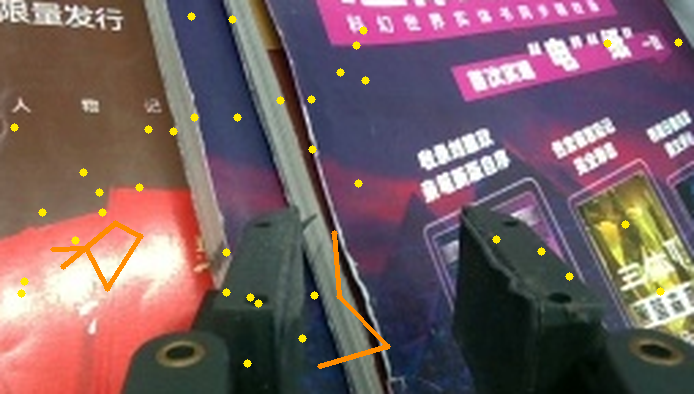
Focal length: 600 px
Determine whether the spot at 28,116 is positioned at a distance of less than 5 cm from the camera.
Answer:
no
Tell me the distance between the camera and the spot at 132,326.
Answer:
10.7 cm
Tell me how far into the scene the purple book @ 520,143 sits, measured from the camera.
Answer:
14.7 cm
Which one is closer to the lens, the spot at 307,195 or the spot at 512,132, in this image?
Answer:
the spot at 307,195
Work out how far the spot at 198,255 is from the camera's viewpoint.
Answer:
11.8 cm
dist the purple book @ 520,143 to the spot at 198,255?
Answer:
8.2 cm
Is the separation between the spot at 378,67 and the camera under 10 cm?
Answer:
no
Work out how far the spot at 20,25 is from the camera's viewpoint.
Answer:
12.3 cm
